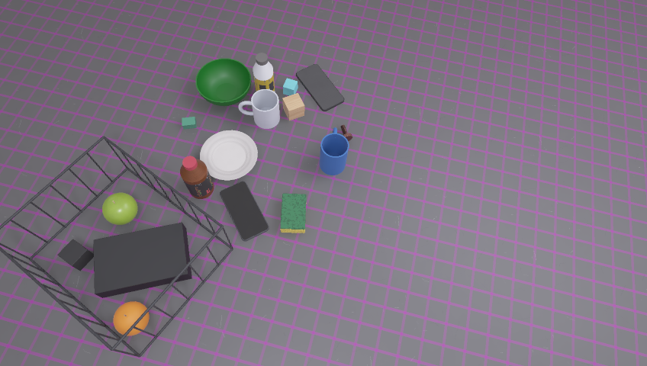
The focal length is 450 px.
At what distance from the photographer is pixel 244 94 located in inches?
46.30

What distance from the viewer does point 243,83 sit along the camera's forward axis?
48.61 inches

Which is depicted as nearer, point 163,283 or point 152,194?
point 163,283

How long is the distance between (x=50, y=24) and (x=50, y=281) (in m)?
0.80

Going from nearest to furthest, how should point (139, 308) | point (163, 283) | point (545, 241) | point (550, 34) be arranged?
point (139, 308) < point (163, 283) < point (545, 241) < point (550, 34)

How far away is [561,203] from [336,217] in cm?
57.8

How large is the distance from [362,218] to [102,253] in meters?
0.60

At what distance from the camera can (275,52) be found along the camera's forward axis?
4.288 ft

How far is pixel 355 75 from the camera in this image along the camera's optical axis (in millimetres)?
1285

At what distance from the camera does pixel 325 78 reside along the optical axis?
126.3cm

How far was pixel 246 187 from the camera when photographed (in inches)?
43.56

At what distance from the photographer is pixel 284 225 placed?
1.04m

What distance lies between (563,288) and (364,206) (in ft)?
1.65

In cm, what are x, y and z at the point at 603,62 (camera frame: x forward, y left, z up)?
(135.0, -84.7, 36.4)

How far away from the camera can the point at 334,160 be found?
1.07 metres

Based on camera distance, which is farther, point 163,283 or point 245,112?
point 245,112

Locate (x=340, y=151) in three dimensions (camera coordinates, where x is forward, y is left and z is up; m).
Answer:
(1.146, -0.044, 0.081)
